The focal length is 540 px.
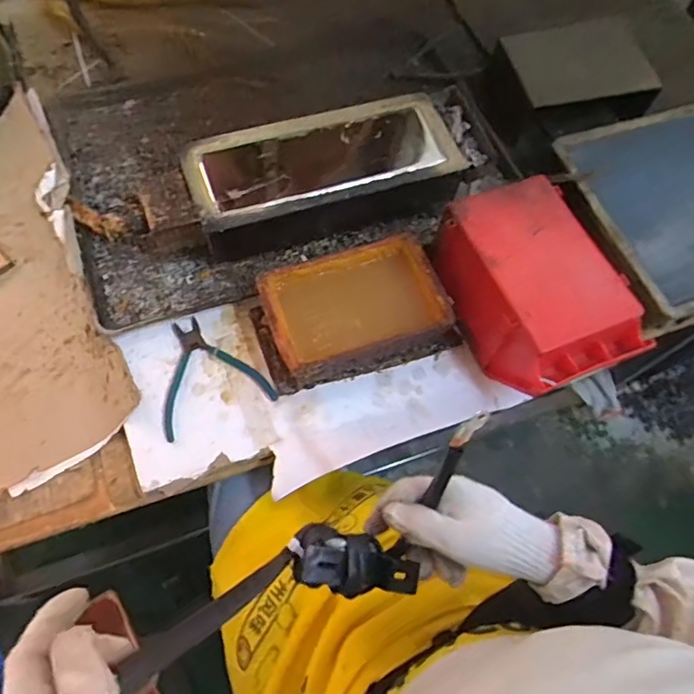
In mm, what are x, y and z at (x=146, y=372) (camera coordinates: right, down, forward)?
(-236, 30, 639)

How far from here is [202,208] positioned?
64.3 centimetres

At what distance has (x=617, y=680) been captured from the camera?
24.3 centimetres

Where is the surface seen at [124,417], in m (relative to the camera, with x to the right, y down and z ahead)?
(-0.256, 0.081, 0.620)

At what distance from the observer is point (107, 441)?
61.7 centimetres

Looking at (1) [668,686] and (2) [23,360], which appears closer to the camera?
(1) [668,686]

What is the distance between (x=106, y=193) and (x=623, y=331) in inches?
26.81

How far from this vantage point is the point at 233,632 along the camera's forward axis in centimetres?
56.0

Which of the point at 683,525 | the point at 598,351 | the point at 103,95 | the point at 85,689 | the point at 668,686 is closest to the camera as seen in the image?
the point at 668,686

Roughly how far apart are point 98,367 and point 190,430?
0.468ft

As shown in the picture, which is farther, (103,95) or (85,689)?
(103,95)

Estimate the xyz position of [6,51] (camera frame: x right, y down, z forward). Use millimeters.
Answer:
(-538, -467, 856)

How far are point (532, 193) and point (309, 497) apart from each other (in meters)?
0.451

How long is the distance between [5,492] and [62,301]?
238 millimetres

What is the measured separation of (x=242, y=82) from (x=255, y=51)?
0.094 meters

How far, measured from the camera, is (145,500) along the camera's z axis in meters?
0.597

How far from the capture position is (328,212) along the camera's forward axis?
0.734 metres

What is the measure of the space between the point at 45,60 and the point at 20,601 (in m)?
1.022

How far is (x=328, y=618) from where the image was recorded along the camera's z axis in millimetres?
509

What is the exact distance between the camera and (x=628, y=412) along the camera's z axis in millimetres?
1743

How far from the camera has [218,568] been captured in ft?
1.963

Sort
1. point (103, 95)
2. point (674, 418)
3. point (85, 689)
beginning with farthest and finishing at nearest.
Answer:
1. point (674, 418)
2. point (103, 95)
3. point (85, 689)
